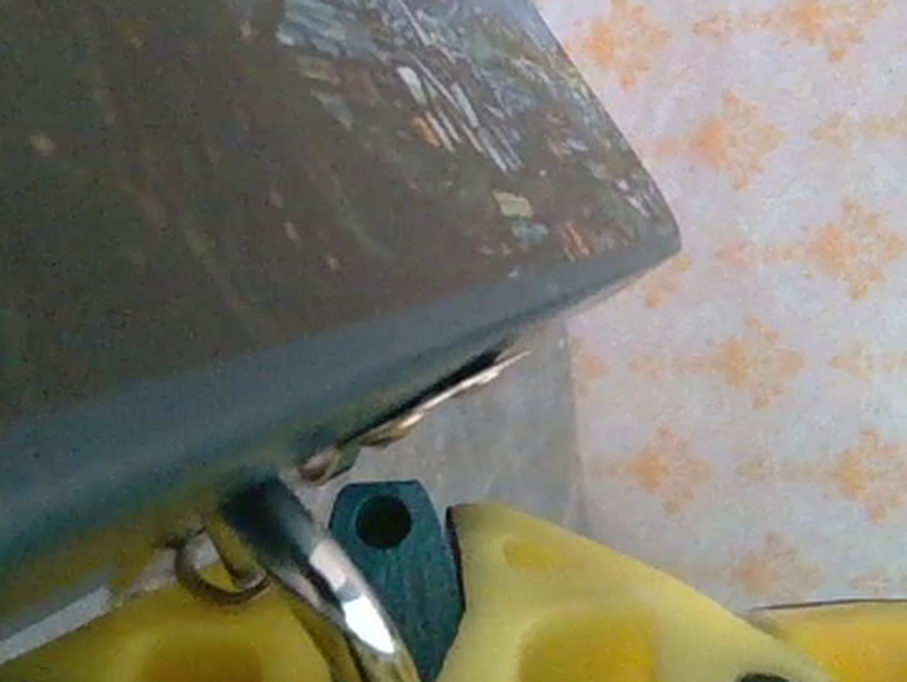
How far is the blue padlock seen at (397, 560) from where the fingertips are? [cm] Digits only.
1.7
